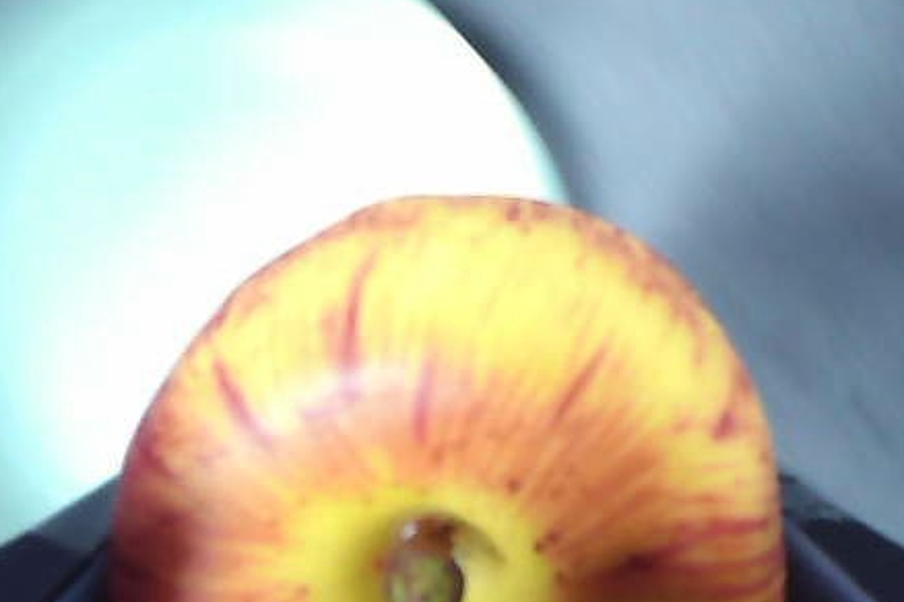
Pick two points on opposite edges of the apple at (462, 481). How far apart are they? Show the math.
Real size ≈ 7.0 cm
Edge pixels: (122, 481), (775, 481)
Apparent size = 775 − 122 = 653 px
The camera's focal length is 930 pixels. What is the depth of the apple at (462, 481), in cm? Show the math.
Distance = focal length × real size ÷ apparent size = 930 × 7.0 ÷ 653 = 10.0 cm
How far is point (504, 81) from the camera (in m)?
0.28
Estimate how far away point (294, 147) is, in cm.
28.4
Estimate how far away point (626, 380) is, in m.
0.09
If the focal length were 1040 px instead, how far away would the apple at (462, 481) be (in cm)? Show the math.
Distance = focal length × real size ÷ apparent size = 1040 × 7.0 ÷ 653 = 11.1 cm
